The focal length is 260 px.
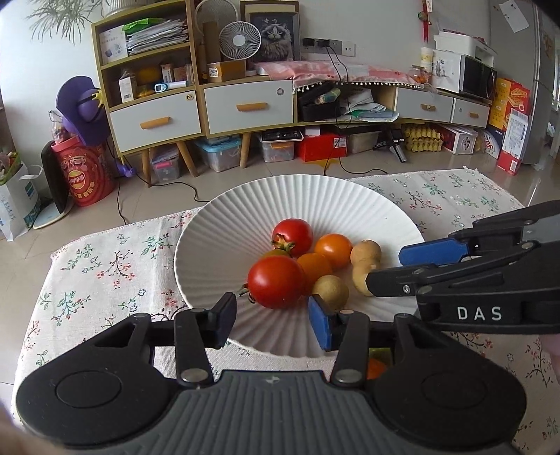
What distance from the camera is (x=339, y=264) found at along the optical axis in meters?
0.21

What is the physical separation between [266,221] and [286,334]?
0.13 metres

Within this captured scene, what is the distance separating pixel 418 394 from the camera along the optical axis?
47mm

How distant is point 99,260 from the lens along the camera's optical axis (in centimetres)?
25.7

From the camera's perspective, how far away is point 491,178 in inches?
43.31

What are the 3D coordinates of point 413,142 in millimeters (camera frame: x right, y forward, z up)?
(795, 1234, 546)

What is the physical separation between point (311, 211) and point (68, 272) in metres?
0.30

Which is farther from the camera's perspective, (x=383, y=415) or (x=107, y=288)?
(x=107, y=288)

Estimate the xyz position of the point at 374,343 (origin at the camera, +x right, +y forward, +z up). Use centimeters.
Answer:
(4.1, 9.3, -4.2)

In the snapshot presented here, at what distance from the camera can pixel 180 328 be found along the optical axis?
86 mm

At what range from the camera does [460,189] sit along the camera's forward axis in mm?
339

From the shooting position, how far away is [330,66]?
3.076 ft

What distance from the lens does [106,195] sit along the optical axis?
1.03 meters

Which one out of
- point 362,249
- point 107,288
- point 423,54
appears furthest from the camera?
point 423,54

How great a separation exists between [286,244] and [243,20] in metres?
1.19

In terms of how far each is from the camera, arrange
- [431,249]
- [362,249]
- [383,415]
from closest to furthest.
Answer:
[383,415], [431,249], [362,249]

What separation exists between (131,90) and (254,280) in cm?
100.3

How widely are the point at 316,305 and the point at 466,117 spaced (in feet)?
5.83

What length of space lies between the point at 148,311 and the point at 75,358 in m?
0.16

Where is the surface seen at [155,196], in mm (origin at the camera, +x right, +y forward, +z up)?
(-485, 997, 179)

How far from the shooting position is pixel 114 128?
0.82 meters

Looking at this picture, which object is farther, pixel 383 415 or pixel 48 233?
pixel 48 233

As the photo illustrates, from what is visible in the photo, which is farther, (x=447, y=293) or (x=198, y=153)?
(x=198, y=153)
